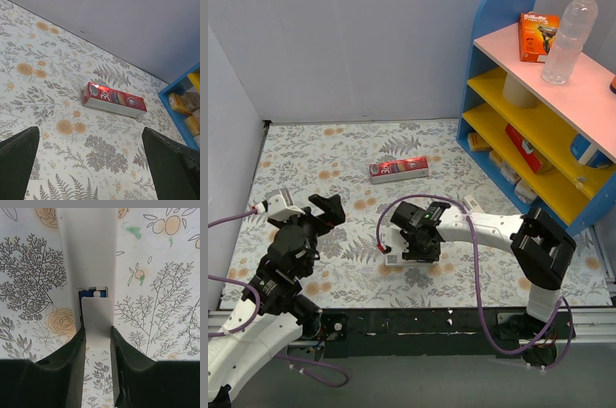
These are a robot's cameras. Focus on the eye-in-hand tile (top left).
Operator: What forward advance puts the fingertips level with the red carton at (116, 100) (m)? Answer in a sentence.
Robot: Only counting the approach direction, the red carton at (116, 100) is forward of the fingertip plane by 0.261 metres.
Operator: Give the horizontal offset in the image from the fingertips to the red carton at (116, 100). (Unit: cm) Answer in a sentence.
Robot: To line the gripper up with the red carton at (116, 100), it needs to move 6.8 centimetres to the right.
